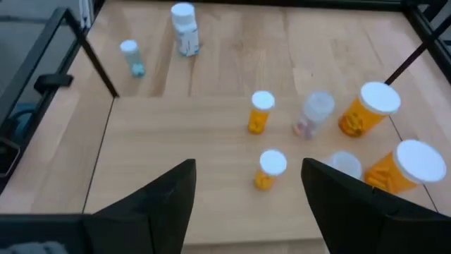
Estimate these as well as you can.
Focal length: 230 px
To put the pale blue bottle at (x=129, y=45) on the opposite side of the white cap at (x=418, y=159) in the camera's view, should it be moved right or left? Right.
Keeping the translucent cap at (x=182, y=10) visible while masking the white cap at (x=418, y=159), from which side of the image should a card slide in: right or left? Right.
If a depth cutoff kept only the closer of the white cap at (x=418, y=159) and the pale blue bottle at (x=129, y=45), would the white cap at (x=418, y=159) be cut out? No.
